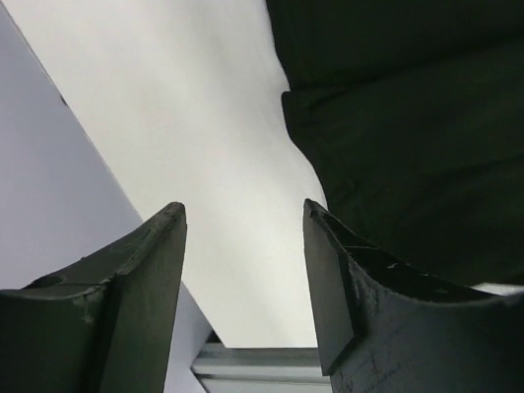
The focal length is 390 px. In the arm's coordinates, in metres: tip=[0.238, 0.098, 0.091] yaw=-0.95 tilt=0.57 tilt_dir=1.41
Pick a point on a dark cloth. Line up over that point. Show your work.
Dark cloth: at (411, 29)
Where the gripper would land: (300, 140)
Offset right in the image ≈ 0.045 m
Offset up in the image ≈ 0.060 m
Image right, in the arm's axes = (cos(yaw), sin(yaw)) = (cos(-0.95), sin(-0.95)) = (0.582, -0.813)
Image up, in the arm's axes = (-sin(yaw), cos(yaw)) = (0.813, 0.582)
Move = offset right * image right + offset up * image up = 0.045 * (0.582, -0.813) + 0.060 * (0.813, 0.582) = (0.075, -0.002) m
New position = tip + move = (0.238, 0.098) + (0.075, -0.002) = (0.313, 0.096) m
Length of the move = sqrt(0.075^2 + (-0.002)^2) = 0.075 m
Lined up to begin with (within 0.02 m)? 0.075 >= 0.02, so no
